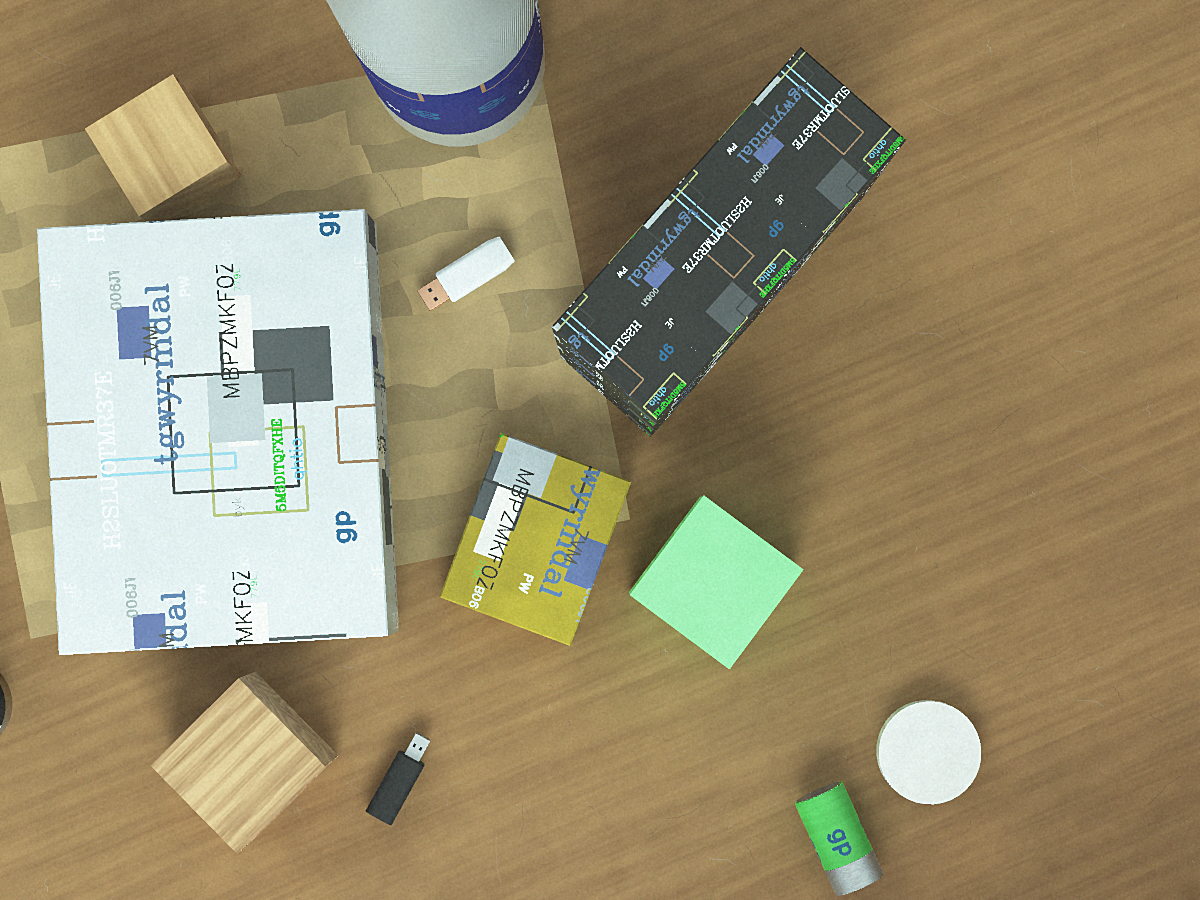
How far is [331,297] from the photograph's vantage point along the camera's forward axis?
123.7 centimetres

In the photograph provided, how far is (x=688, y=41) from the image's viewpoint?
4.278 feet

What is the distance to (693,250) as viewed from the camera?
1099mm

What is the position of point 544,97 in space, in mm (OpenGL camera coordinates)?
(-28, 177, -1303)

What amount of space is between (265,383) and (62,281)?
0.11 metres

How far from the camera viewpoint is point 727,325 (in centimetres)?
109.8

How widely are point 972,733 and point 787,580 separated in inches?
5.12

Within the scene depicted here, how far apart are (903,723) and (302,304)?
0.36m

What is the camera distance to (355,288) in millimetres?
1237

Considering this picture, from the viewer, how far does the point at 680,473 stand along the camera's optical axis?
1.30m

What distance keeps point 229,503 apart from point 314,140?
197mm

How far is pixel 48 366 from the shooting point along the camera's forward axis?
48.68 inches

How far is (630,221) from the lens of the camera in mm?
1301

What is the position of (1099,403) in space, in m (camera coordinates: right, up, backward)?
(0.250, 0.023, -1.297)
